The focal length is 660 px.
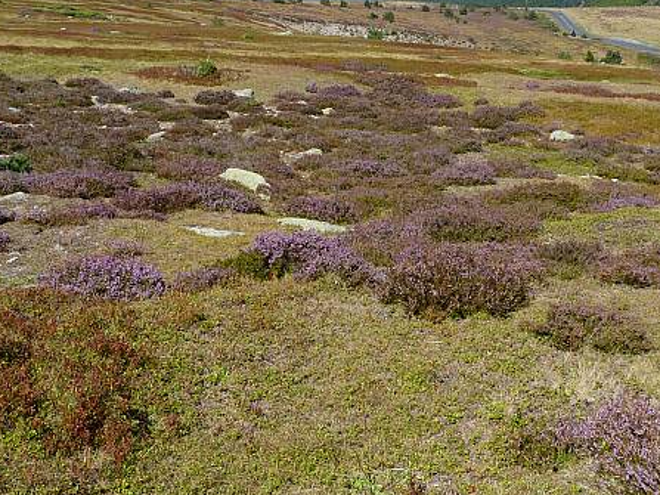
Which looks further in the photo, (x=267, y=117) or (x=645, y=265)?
(x=267, y=117)

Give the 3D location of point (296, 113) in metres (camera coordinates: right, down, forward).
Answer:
(-1.96, -7.95, 38.61)

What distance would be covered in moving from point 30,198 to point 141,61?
38.7m

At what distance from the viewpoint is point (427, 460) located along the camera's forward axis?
8.13 meters

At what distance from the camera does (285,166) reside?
1045 inches

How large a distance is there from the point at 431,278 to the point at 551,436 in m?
4.36

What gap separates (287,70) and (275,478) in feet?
162

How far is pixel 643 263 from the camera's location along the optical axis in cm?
1494

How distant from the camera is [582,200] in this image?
867 inches

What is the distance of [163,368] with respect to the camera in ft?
30.9

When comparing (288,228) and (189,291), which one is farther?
(288,228)

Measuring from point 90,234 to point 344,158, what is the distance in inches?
562

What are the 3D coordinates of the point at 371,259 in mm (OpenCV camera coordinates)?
(880, 223, 13880)

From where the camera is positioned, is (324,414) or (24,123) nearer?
(324,414)

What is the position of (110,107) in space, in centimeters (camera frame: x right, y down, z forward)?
(-1240, -800, 3766)

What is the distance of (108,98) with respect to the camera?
39.3m

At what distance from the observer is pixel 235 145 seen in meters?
29.1

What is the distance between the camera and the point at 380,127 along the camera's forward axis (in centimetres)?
3657

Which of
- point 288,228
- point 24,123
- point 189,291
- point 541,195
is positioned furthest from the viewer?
point 24,123

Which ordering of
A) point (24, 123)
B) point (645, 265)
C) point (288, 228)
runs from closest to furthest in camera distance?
1. point (645, 265)
2. point (288, 228)
3. point (24, 123)

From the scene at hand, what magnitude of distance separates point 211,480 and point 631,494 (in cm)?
470

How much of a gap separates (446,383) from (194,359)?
364 cm

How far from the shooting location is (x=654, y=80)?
219 ft
